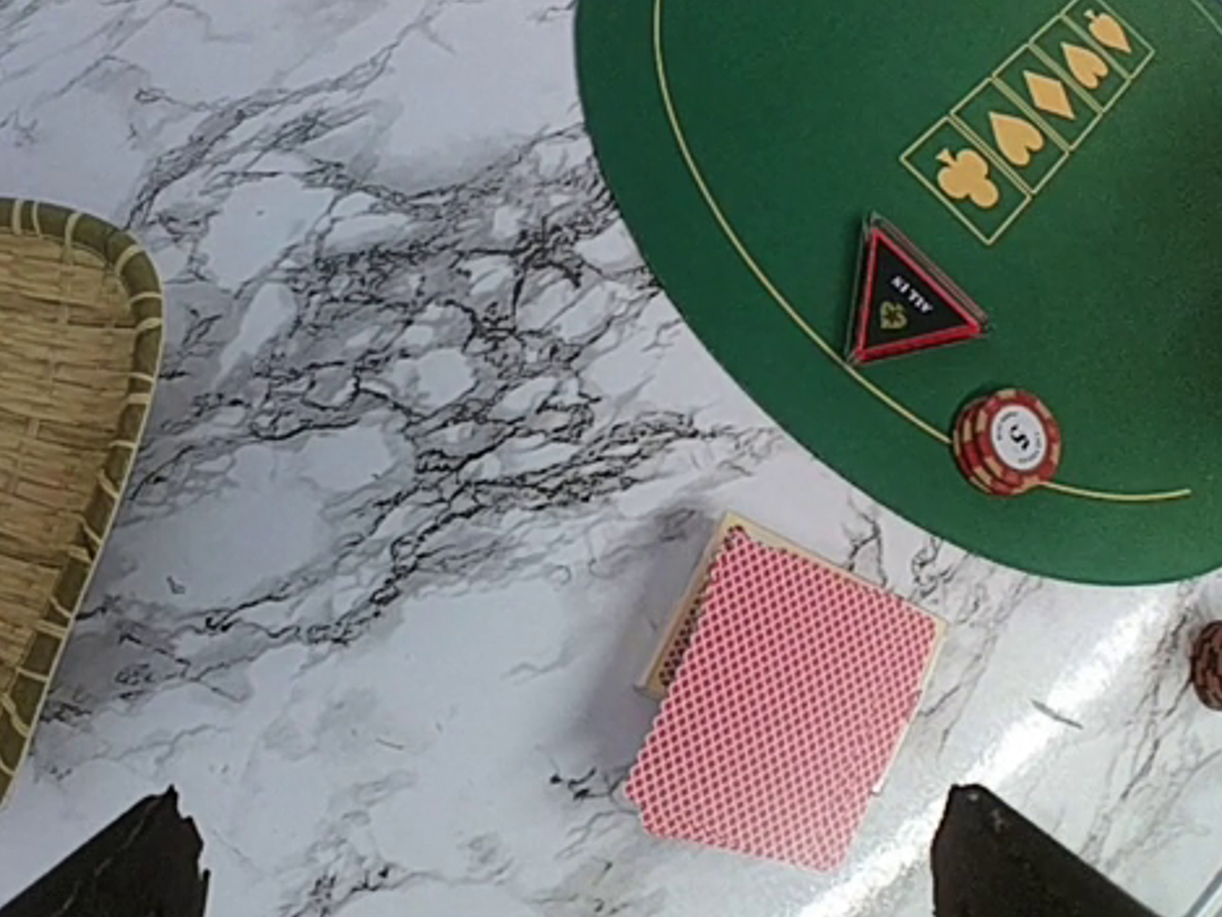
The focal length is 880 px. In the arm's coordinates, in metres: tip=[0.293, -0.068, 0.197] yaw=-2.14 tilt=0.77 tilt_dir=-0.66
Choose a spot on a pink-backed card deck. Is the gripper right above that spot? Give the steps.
Pink-backed card deck: at (788, 694)
Going straight down, the gripper lands at: (516, 755)
Gap right in the image: about 0.082 m
Gap up in the image: about 0.017 m
Image right, in the arm's axes = (cos(yaw), sin(yaw)) = (cos(-2.14), sin(-2.14)) = (-0.539, -0.842)
Image up, in the arm's axes = (-sin(yaw), cos(yaw)) = (0.842, -0.539)
Move = gap right * image right + gap up * image up = 0.082 * (-0.539, -0.842) + 0.017 * (0.842, -0.539) = (-0.030, -0.078) m
Target = tip + move = (0.293, -0.068) + (-0.030, -0.078) = (0.263, -0.146) m
Distance to move = sqrt((-0.030)^2 + (-0.078)^2) = 0.084 m
Lined up (within 0.02 m)? 0.084 >= 0.02, so no
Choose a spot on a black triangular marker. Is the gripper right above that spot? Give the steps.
Black triangular marker: at (908, 293)
Going straight down, the gripper lands at: (516, 755)
Gap right in the image: about 0.156 m
Gap up in the image: about 0.168 m
Image right, in the arm's axes = (cos(yaw), sin(yaw)) = (cos(-2.14), sin(-2.14)) = (-0.539, -0.842)
Image up, in the arm's axes = (-sin(yaw), cos(yaw)) = (0.842, -0.539)
Move = gap right * image right + gap up * image up = 0.156 * (-0.539, -0.842) + 0.168 * (0.842, -0.539) = (0.057, -0.222) m
Target = tip + move = (0.293, -0.068) + (0.057, -0.222) = (0.350, -0.290) m
Distance to move = sqrt(0.057^2 + (-0.222)^2) = 0.229 m
Lined up (within 0.02 m)? 0.229 >= 0.02, so no
